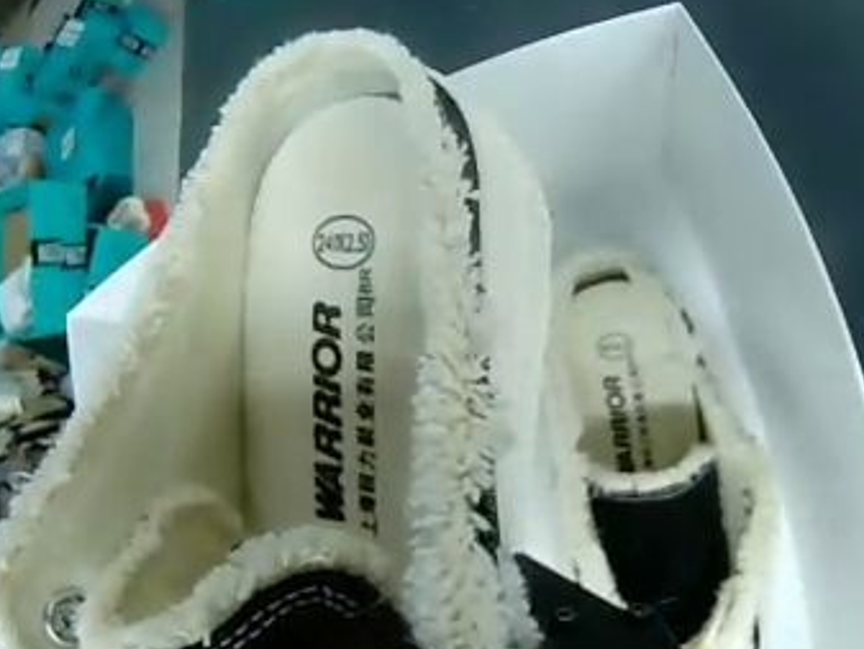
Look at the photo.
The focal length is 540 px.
**Question:** As a diptych made by cutting this image in two, which panel omits the insole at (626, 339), right or left?
A: left
B: right
**Answer:** A

**Question:** With 12 o'clock as straight ahead, which is closer to the direction of the insole for a viewer in front of the camera looking back at it: 9 o'clock or 3 o'clock?
A: 9 o'clock
B: 3 o'clock
**Answer:** A

